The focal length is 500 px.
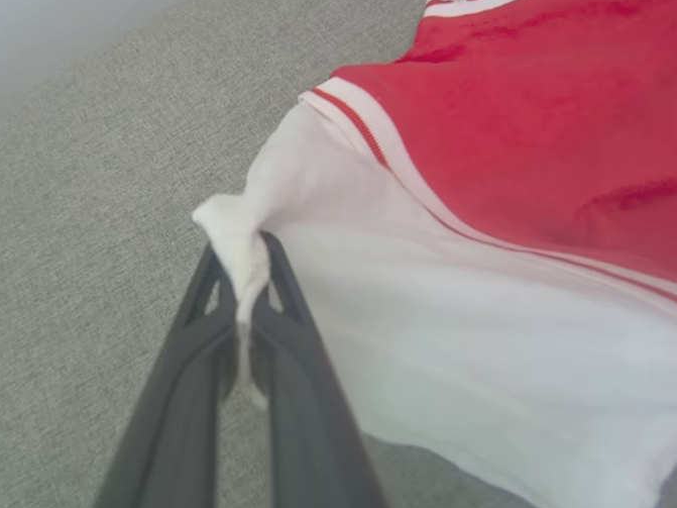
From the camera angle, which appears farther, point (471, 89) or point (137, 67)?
point (137, 67)

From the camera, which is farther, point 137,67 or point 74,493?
point 137,67

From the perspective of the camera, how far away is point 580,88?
0.672 feet

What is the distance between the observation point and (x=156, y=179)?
206mm

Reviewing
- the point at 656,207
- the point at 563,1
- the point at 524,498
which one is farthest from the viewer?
the point at 563,1

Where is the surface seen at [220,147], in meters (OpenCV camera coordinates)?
(-0.052, -0.047, 0.209)

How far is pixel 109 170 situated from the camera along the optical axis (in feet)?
0.689

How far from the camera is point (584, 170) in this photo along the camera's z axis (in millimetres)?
193

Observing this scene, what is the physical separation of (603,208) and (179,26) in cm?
21.7

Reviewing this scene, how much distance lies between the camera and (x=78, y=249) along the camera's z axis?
19.4 centimetres

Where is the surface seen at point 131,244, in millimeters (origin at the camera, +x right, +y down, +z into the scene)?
(-85, -4, 193)

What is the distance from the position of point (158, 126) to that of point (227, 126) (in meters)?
0.035

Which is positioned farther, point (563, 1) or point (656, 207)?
point (563, 1)

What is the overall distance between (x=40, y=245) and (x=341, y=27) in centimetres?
17.2

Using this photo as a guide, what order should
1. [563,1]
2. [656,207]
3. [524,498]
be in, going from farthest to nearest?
1. [563,1]
2. [656,207]
3. [524,498]

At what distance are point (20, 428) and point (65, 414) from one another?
0.018 meters

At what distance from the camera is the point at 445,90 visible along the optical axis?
0.200 metres

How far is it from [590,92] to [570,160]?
3.2 cm

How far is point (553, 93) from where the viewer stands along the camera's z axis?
20.4 cm

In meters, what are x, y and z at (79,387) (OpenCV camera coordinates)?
(-0.094, 0.049, 0.172)

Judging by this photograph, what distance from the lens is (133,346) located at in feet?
0.578

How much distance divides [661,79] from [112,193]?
229 mm

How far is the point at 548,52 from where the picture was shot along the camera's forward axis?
213 millimetres
